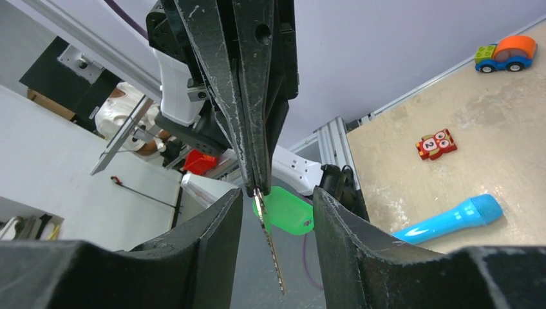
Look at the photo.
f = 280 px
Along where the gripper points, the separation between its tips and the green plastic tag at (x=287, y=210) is 0.3 inches.
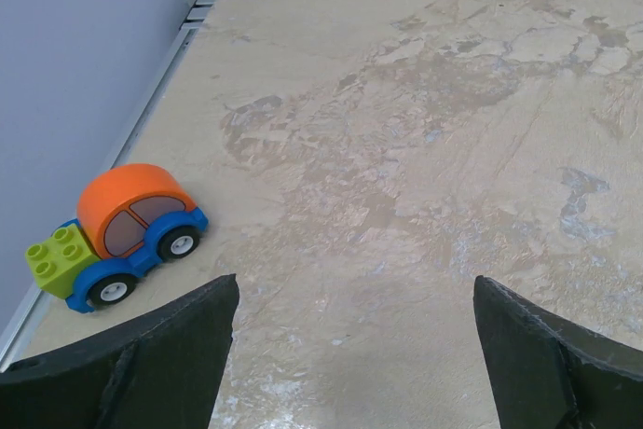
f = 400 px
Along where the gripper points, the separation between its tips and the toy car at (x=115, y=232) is 2.9 inches.
